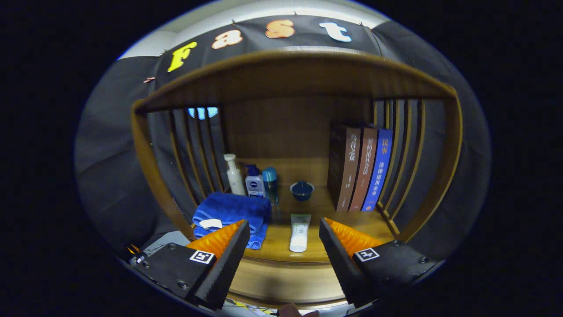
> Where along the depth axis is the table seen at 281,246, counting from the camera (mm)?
278
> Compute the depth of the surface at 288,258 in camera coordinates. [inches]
9.7
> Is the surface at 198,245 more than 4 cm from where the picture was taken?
yes
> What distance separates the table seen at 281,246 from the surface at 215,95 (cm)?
40.8
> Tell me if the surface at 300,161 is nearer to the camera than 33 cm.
no
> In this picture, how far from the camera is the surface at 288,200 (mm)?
452
